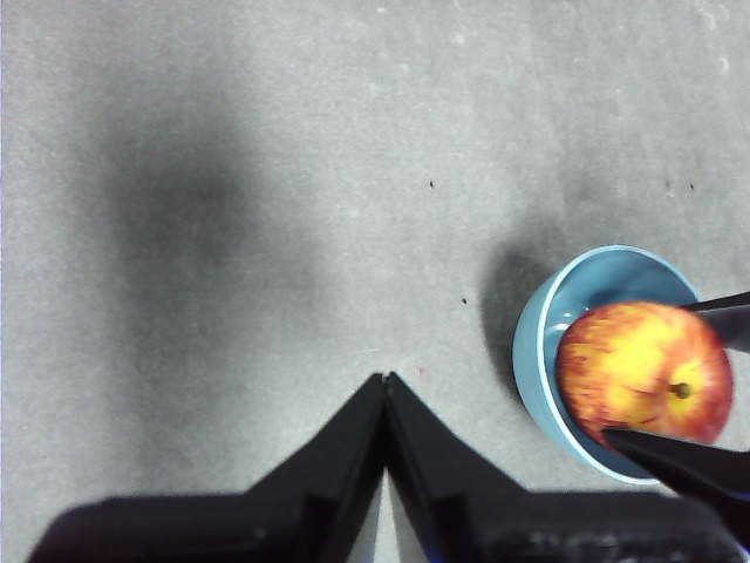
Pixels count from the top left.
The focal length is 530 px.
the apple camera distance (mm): 245
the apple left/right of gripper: right
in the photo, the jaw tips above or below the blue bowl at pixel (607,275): below
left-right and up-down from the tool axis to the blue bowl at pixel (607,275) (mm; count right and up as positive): [124, -30]
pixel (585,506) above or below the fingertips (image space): below
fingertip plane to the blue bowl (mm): 177
